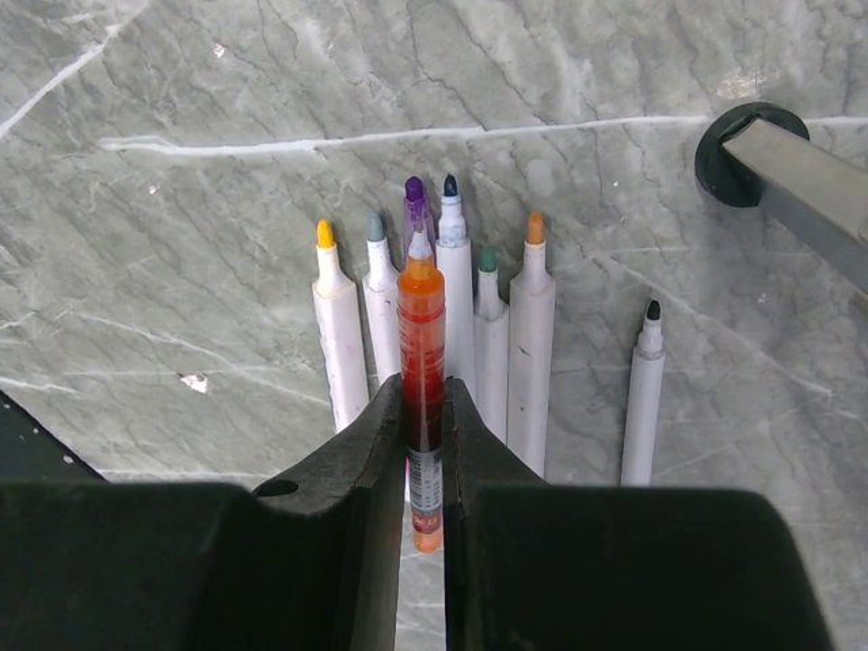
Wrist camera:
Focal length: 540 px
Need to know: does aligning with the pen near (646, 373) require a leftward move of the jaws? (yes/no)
no
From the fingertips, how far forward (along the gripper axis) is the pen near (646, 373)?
1 centimeter
